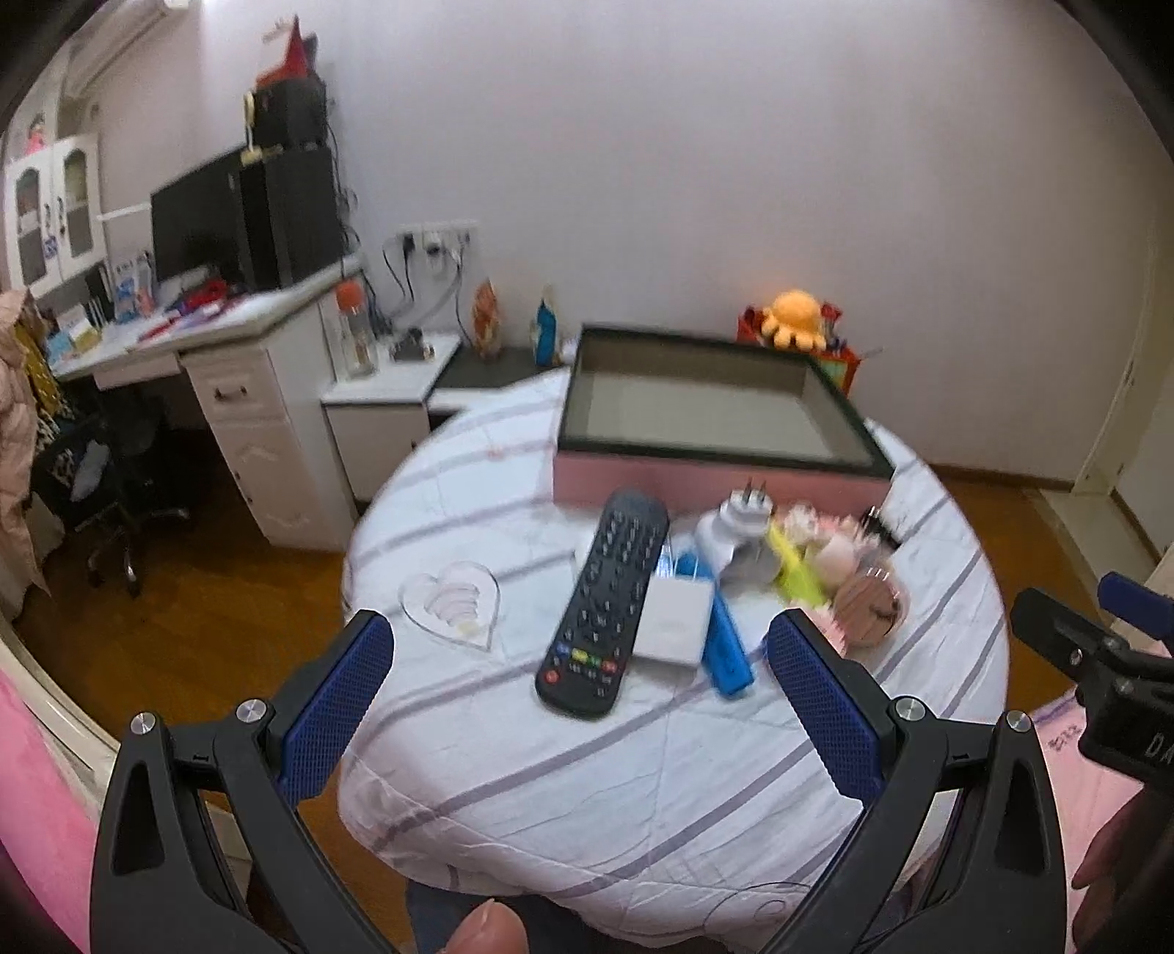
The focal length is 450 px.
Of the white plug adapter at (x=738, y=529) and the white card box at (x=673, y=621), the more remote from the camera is the white plug adapter.
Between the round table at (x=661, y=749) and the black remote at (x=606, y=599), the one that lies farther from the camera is the black remote.
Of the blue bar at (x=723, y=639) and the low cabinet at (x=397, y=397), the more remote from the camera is the low cabinet.
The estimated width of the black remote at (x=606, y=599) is 0.042 m.
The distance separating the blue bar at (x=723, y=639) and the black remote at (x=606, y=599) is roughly 0.074 m.
